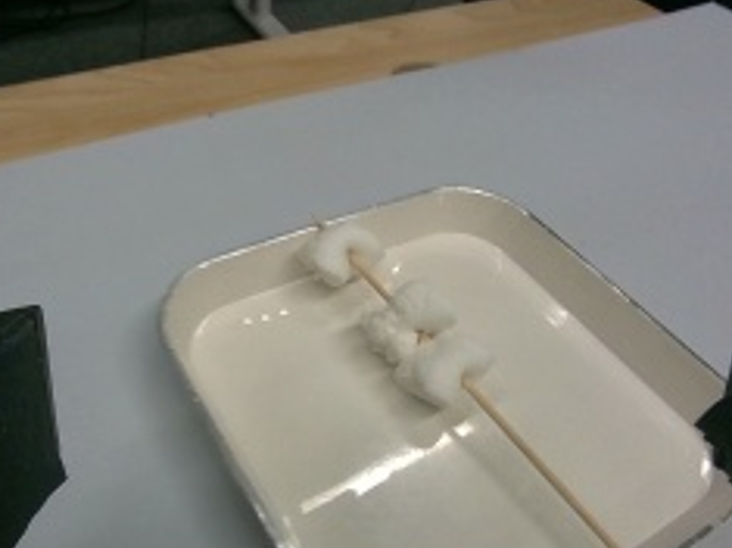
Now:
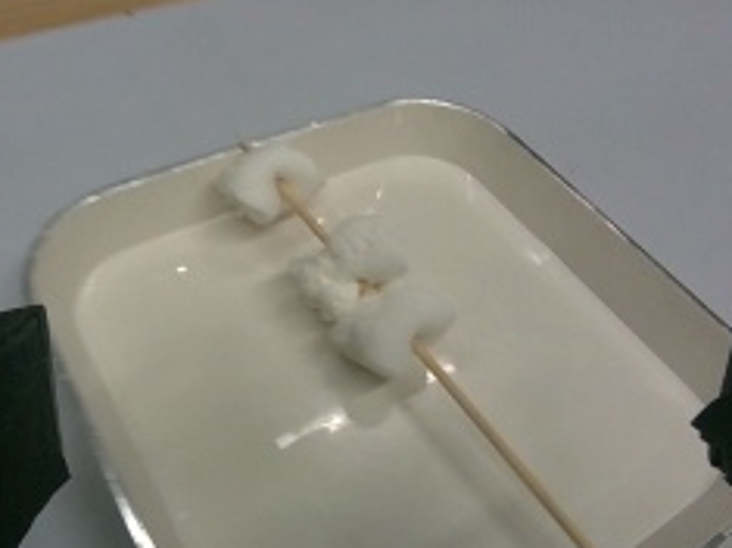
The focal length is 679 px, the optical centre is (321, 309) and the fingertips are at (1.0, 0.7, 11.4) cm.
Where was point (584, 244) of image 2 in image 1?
[594, 305]
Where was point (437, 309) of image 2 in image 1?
[481, 353]
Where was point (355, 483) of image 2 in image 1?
[419, 489]
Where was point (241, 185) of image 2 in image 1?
[321, 255]
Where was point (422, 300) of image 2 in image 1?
[468, 345]
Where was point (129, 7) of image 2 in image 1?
[209, 109]
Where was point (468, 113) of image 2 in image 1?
[498, 199]
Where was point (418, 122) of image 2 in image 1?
[457, 206]
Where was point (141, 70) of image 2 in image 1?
[225, 162]
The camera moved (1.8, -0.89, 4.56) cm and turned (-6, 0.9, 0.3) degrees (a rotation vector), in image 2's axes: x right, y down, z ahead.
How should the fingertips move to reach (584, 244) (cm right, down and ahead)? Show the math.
In image 1: (594, 305)
Lens distortion: small, but there's too little parallax to triangulate reliably
Estimated depth ≈ 19.8 cm
Right of the camera = (x − centre x) × depth ÷ focal length = (584 − 321) × 19.8 ÷ 679 = 7.7 cm
Down from the camera = (y − centre y) × depth ÷ focal length = (244 − 309) × 19.8 ÷ 679 = -1.9 cm
From the fingertips = (right, down, depth) − fingertips = (7.7, -1.9, 19.8) − (1.0, 0.7, 11.4) = (6.7, -2.6, 8.4) cm
Between the fingers? no
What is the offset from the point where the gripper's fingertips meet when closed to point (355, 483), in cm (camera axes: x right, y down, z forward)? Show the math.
In image 1: (419, 489)
Lens distortion: small
Without the rotation = (419, 489) rotated by (6, -0.9, -0.3) degrees = (407, 414)
Parallax in y = 414 − 483 = -69 px
Pixels from centre = 414 − 309 = 105 px
Depth = (focal length × move down − pixels from centre × move ahead) ÷ parallax = (679 × (-0.89) − 105 × 4.56) ÷ (-69) = (-604.31 − 478.8) ÷ (-69) = -1083.11 ÷ (-69) = 15.7 cm
Right of the camera = (x − centre x) × depth ÷ focal length = (355 − 321) × 15.7 ÷ 679 = 0.8 cm
Down from the camera = (y − centre y) × depth ÷ focal length = (483 − 309) × 15.7 ÷ 679 = 4.0 cm
From the fingertips = (right, down, depth) − fingertips = (0.8, 4.0, 15.7) − (1.0, 0.7, 11.4) = (-0.2, 3.3, 4.3) cm
Between the fingers? no
